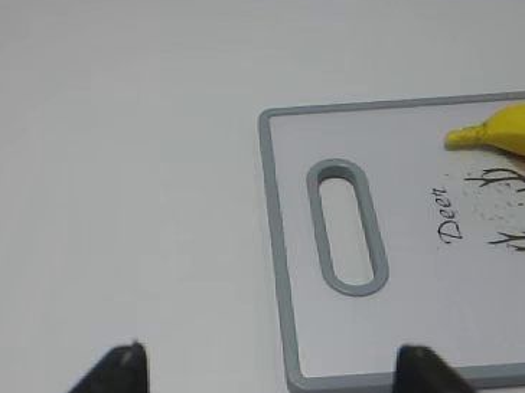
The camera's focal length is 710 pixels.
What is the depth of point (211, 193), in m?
0.47
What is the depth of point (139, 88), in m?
0.55
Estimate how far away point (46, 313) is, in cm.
41.1
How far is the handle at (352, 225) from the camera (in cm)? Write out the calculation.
Physical size ≈ 4.0 cm
Edge pixels: (314, 234), (376, 221)
Apparent size = √((376 - 314)² + (234 - 221)²) = 63 px
Depth = focal length · physical size / apparent size = 710 · 4.0 / 63 = 45.1 cm
